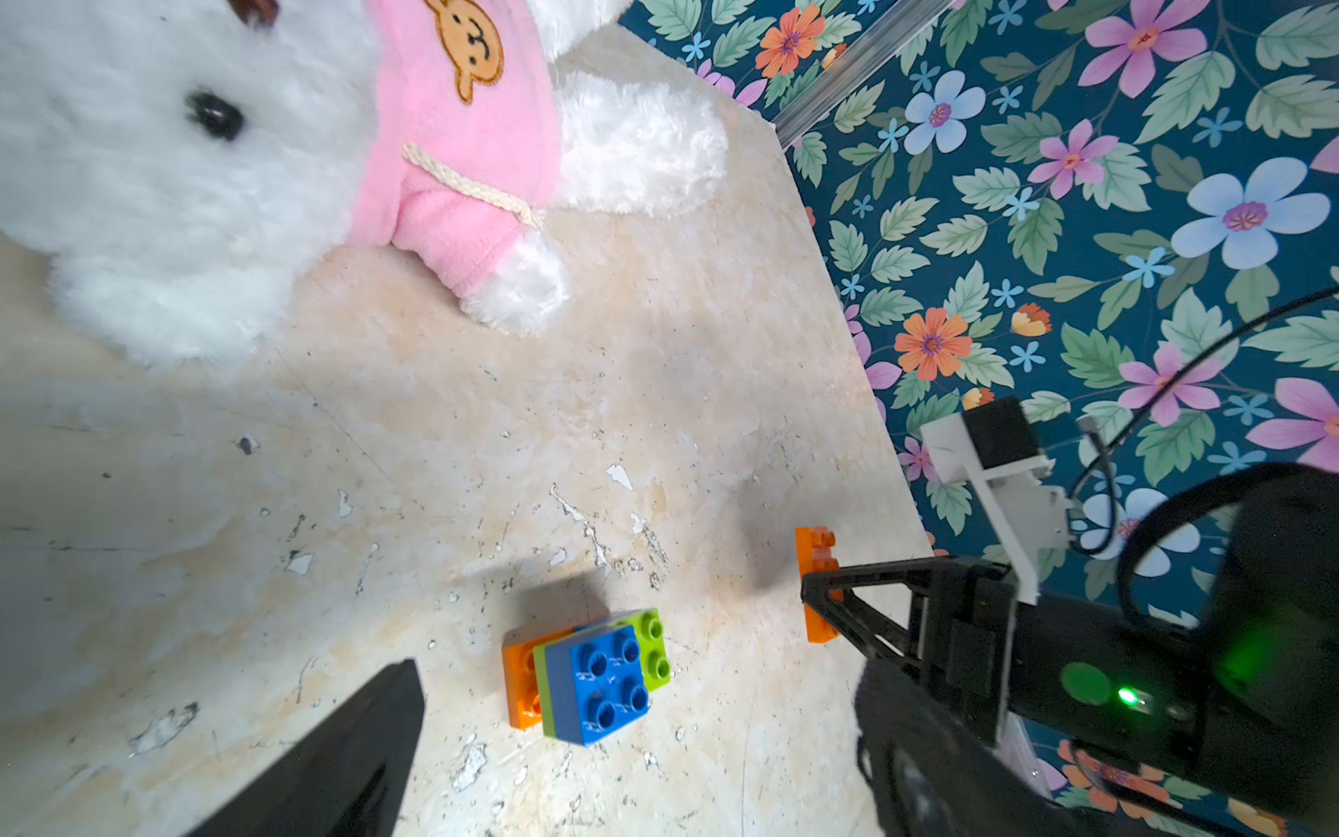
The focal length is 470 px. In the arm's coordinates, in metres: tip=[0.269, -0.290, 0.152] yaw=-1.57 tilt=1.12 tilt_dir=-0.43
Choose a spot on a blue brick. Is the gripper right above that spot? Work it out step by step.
Blue brick: pixel (597, 687)
Spot straight below the gripper: (422, 690)
Error right in the image ≈ 0.046 m
Error up in the image ≈ 0.001 m
Image right, in the arm's axes = (cos(yaw), sin(yaw)) = (cos(-1.57), sin(-1.57)) = (0.001, -1.000)
Image up, in the arm's axes = (-sin(yaw), cos(yaw)) = (1.000, 0.001)
Move = error right × image right + error up × image up = 0.046 × (0.001, -1.000) + 0.001 × (1.000, 0.001) = (0.001, -0.046) m
Target = tip + move = (0.269, -0.290) + (0.001, -0.046) = (0.270, -0.336) m
Distance to move = √(0.001² + (-0.046)²) = 0.046 m
Lined up (within 0.02 m)? 0.046 ≥ 0.02, so no
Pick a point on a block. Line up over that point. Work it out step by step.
Block: pixel (518, 655)
Spot straight below the gripper: (422, 690)
Error right in the image ≈ 0.036 m
Error up in the image ≈ 0.013 m
Image right, in the arm's axes = (cos(yaw), sin(yaw)) = (cos(-1.57), sin(-1.57)) = (0.001, -1.000)
Image up, in the arm's axes = (-sin(yaw), cos(yaw)) = (1.000, 0.001)
Move = error right × image right + error up × image up = 0.036 × (0.001, -1.000) + 0.013 × (1.000, 0.001) = (0.013, -0.036) m
Target = tip + move = (0.269, -0.290) + (0.013, -0.036) = (0.282, -0.326) m
Distance to move = √(0.013² + (-0.036)²) = 0.038 m
Lined up already (within 0.02 m)? 0.038 ≥ 0.02, so no
